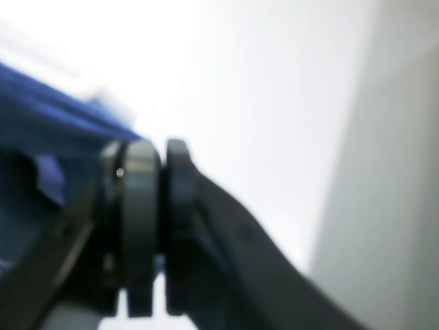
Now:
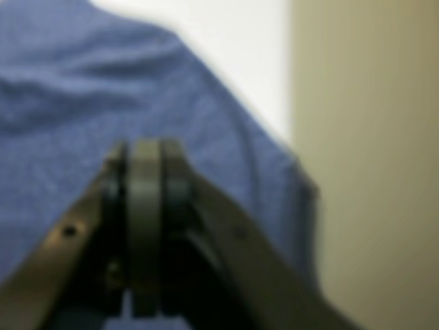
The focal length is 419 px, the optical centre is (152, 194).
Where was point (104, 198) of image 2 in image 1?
on the gripper
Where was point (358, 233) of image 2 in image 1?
out of view
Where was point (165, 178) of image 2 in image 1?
on the gripper
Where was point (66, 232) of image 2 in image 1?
on the gripper
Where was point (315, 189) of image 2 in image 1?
out of view
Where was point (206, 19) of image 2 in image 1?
hidden
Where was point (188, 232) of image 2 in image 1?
on the gripper
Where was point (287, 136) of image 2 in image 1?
out of view
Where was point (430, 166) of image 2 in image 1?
out of view
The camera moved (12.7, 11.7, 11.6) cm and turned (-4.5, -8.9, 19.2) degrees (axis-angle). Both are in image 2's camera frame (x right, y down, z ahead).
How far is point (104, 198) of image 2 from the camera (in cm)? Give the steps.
Same point in image 1: it moves with the camera, so can't triangulate
Depth ≈ 9.4 cm
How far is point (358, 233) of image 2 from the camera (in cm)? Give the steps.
Same point in image 1: out of view, so can't triangulate
Depth ≈ 26.1 cm
